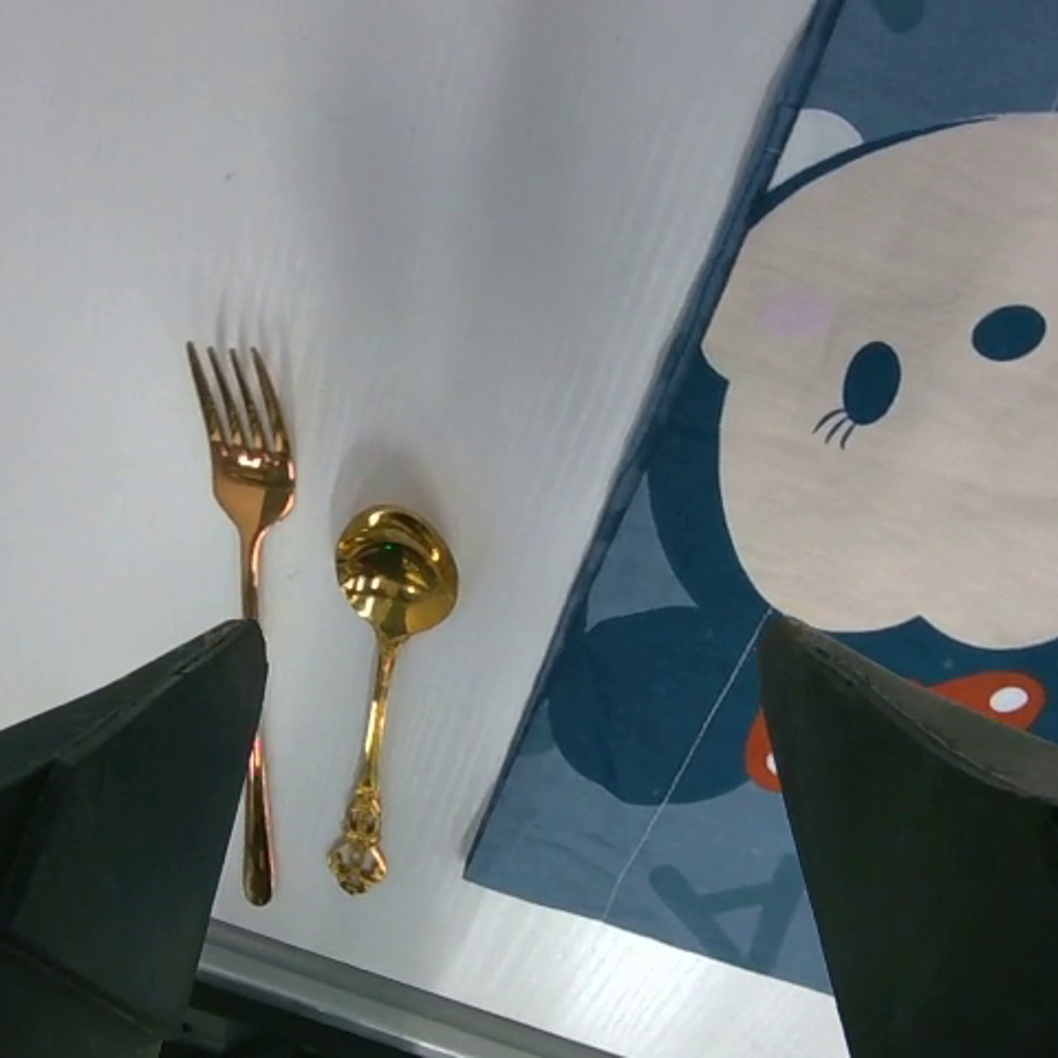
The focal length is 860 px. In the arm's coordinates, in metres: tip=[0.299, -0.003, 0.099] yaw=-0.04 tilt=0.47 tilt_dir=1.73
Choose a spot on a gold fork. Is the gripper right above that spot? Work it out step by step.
Gold fork: pixel (254, 461)
Spot straight below the gripper: (545, 476)
Gap right in the picture ≈ -0.079 m
Gap up in the picture ≈ 0.002 m
Picture right, in the arm's axes = (cos(yaw), sin(yaw)) = (cos(-0.04), sin(-0.04)) = (0.999, -0.040)
Picture up, in the arm's axes = (-sin(yaw), cos(yaw)) = (0.040, 0.999)
Move = gap right × picture right + gap up × picture up = -0.079 × (0.999, -0.040) + 0.002 × (0.040, 0.999) = (-0.079, 0.005) m
New position = tip + move = (0.299, -0.003) + (-0.079, 0.005) = (0.220, 0.002) m
Distance to move = √((-0.079)² + 0.005²) = 0.079 m
Lined up (within 0.02 m)? 0.079 ≥ 0.02, so no
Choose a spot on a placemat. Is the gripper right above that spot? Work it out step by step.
Placemat: pixel (915, 441)
Spot straight below the gripper: (545, 476)
Gap right in the picture ≈ 0.091 m
Gap up in the picture ≈ 0.014 m
Picture right, in the arm's axes = (cos(yaw), sin(yaw)) = (cos(-0.04), sin(-0.04)) = (0.999, -0.040)
Picture up, in the arm's axes = (-sin(yaw), cos(yaw)) = (0.040, 0.999)
Move = gap right × picture right + gap up × picture up = 0.091 × (0.999, -0.040) + 0.014 × (0.040, 0.999) = (0.091, 0.010) m
New position = tip + move = (0.299, -0.003) + (0.091, 0.010) = (0.390, 0.007) m
Distance to move = √(0.091² + 0.010²) = 0.092 m
Lined up (within 0.02 m)? 0.092 ≥ 0.02, so no
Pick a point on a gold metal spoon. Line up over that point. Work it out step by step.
Gold metal spoon: pixel (395, 567)
Spot straight below the gripper: (545, 476)
Gap right in the picture ≈ -0.039 m
Gap up in the picture ≈ -0.024 m
Picture right, in the arm's axes = (cos(yaw), sin(yaw)) = (cos(-0.04), sin(-0.04)) = (0.999, -0.040)
Picture up, in the arm's axes = (-sin(yaw), cos(yaw)) = (0.040, 0.999)
Move = gap right × picture right + gap up × picture up = -0.039 × (0.999, -0.040) + (-0.024) × (0.040, 0.999) = (-0.040, -0.022) m
New position = tip + move = (0.299, -0.003) + (-0.040, -0.022) = (0.259, -0.025) m
Distance to move = √((-0.040)² + (-0.022)²) = 0.046 m
Lined up before moving (within 0.02 m)? 0.046 ≥ 0.02, so no
